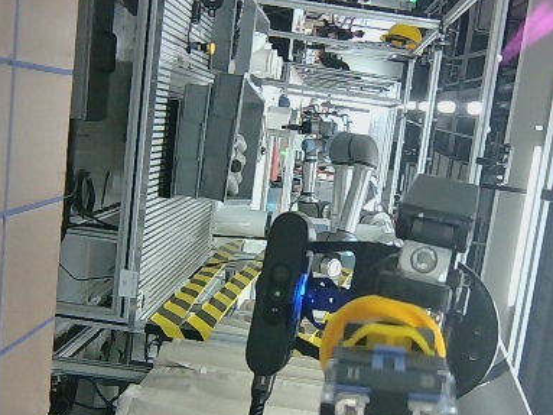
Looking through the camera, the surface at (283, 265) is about 364 millimeters away.
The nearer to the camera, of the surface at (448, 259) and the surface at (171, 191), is the surface at (448, 259).
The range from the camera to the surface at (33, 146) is 1185 millimeters.
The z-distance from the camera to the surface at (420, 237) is 272 millimeters.
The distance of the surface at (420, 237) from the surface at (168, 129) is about 1899 millimeters.
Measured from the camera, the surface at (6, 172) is 1104 millimeters away.
